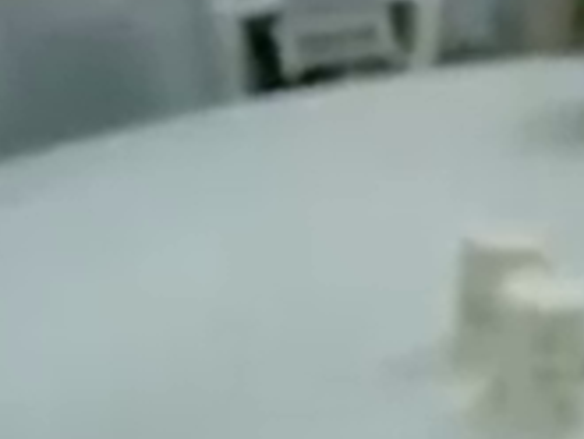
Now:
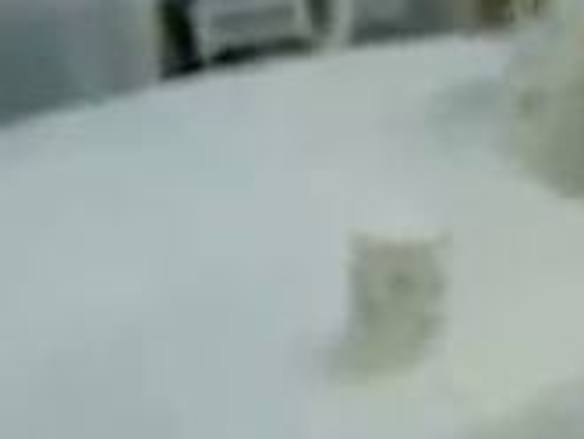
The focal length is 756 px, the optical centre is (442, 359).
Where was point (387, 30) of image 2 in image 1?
[472, 50]
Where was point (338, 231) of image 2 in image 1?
[432, 241]
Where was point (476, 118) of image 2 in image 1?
[563, 136]
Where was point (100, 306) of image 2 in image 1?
[197, 307]
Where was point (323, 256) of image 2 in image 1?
[419, 264]
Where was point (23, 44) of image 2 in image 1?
[112, 57]
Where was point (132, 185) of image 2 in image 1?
[226, 195]
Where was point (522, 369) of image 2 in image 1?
out of view
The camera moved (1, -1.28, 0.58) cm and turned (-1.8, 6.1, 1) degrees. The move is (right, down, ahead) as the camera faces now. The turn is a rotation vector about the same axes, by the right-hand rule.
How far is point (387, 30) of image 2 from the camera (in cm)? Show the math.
Same point in image 1: (472, 50)
Lens distortion: too large to triangulate
Estimated depth ≈ 287.8 cm
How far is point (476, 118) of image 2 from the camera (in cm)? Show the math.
Same point in image 1: (563, 136)
Lens distortion: too large to triangulate
Estimated depth ≈ 91.5 cm
